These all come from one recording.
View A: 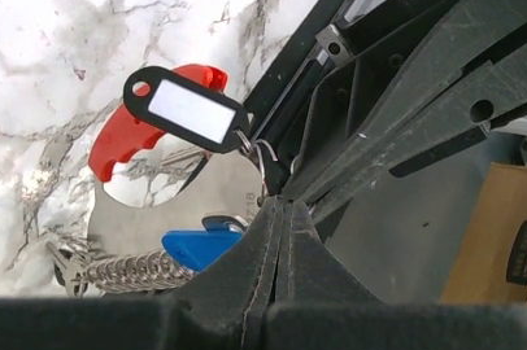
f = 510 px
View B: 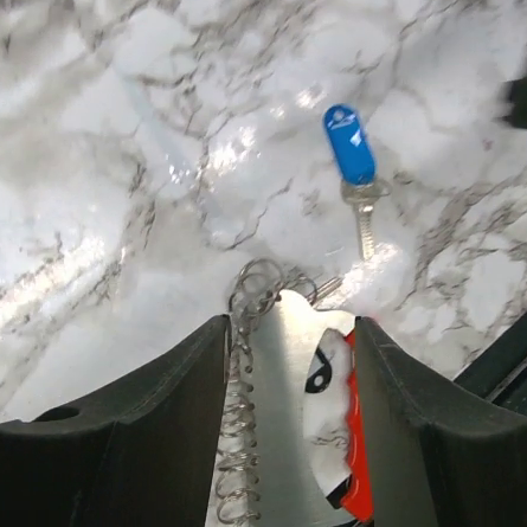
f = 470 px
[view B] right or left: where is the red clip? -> Right
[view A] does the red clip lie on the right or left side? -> Left
